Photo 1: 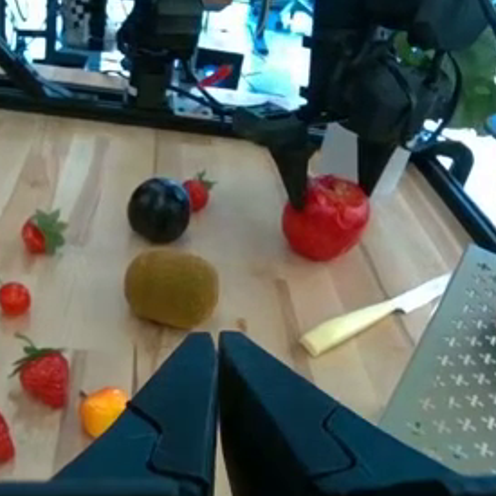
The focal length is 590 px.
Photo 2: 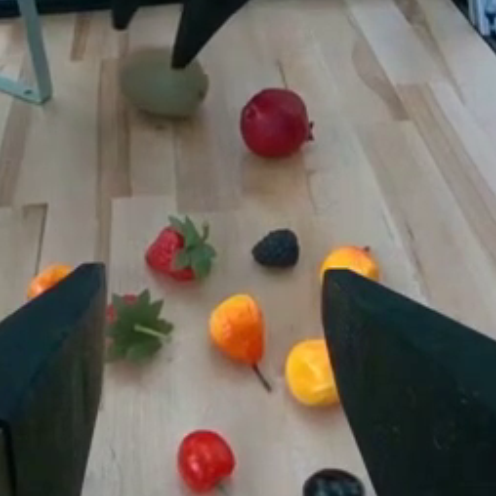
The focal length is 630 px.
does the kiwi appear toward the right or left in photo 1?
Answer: Left.
